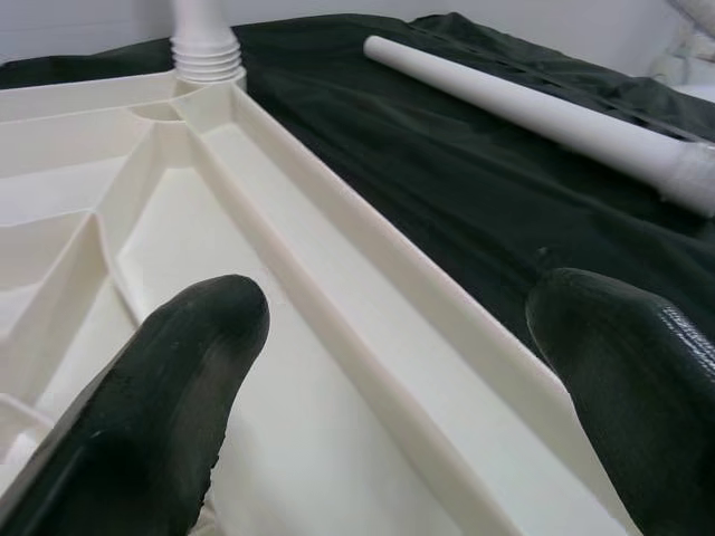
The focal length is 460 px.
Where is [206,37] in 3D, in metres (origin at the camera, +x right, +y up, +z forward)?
(-0.097, 0.142, 0.280)

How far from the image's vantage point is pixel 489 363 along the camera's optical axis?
0.555 feet

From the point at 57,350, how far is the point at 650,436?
0.582 feet

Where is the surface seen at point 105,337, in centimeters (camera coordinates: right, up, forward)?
(-9.6, -2.7, 16.9)

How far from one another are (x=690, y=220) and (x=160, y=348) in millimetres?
321

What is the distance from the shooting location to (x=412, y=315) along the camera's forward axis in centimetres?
19.1

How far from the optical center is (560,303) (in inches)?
3.62

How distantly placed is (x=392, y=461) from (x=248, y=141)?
21.3 cm

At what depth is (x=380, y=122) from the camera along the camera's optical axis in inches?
13.20

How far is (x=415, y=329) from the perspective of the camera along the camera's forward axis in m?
0.185

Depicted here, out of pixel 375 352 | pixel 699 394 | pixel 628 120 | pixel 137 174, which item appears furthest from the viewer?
pixel 628 120

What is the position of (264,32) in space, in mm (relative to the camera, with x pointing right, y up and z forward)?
(-94, 222, 431)

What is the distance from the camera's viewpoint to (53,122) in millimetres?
240

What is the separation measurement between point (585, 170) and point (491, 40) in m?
0.311

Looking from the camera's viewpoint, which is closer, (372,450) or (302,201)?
(372,450)

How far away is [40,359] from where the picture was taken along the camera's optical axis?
0.154 meters

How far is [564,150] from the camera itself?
34.7 cm

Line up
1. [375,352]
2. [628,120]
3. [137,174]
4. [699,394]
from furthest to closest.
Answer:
1. [628,120]
2. [137,174]
3. [375,352]
4. [699,394]

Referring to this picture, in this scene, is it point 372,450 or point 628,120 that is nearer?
point 372,450

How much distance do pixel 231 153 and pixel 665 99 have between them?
0.429 meters

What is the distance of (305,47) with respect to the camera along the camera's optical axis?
43.3cm

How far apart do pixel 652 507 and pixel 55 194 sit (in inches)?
9.92

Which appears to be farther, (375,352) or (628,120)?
(628,120)
